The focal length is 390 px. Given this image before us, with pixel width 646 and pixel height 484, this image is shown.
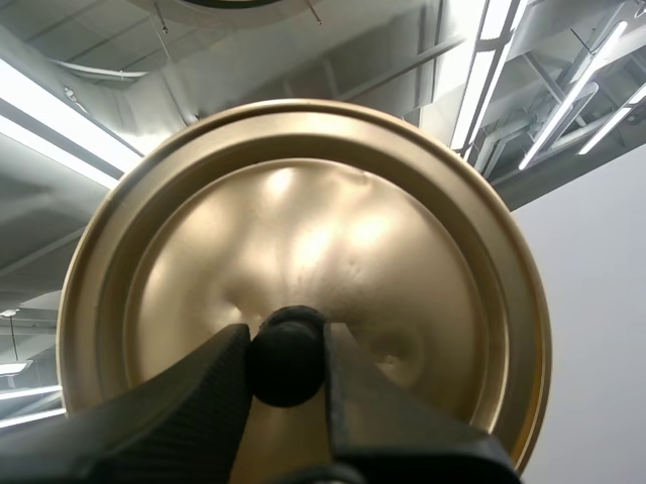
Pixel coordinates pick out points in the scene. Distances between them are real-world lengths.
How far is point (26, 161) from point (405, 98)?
1.94m

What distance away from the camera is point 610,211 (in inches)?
15.97

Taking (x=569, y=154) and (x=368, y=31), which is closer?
(x=368, y=31)

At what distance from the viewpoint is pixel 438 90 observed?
2.30 metres

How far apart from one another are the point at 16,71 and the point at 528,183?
199.31 inches

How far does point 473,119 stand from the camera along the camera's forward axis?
250.9 cm

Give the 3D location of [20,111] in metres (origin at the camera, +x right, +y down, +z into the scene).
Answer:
(-1.013, -0.426, 1.273)

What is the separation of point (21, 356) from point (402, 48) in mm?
4260

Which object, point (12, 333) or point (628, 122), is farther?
point (628, 122)

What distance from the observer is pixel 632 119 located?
4.52 meters

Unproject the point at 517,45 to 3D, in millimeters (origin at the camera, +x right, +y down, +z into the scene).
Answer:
(1036, -1084, 2152)

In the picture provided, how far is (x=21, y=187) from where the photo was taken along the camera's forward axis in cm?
189.2

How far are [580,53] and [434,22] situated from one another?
7.537 ft

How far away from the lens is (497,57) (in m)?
1.96

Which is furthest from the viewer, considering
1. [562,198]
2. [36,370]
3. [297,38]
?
[36,370]

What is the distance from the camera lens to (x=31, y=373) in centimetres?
376.7

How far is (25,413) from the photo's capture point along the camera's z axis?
350.9cm

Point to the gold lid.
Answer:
(302, 232)
